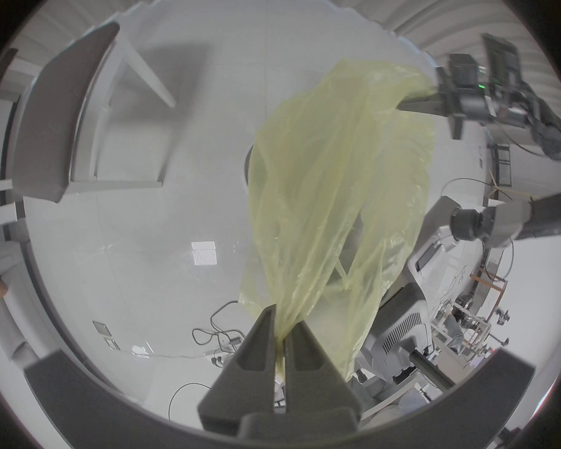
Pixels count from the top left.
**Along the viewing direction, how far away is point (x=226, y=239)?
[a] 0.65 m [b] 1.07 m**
a

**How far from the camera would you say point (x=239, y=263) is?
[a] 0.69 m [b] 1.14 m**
a

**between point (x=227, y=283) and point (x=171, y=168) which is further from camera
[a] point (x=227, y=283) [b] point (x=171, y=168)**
a

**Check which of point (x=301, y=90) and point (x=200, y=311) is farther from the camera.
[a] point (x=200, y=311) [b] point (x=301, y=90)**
a

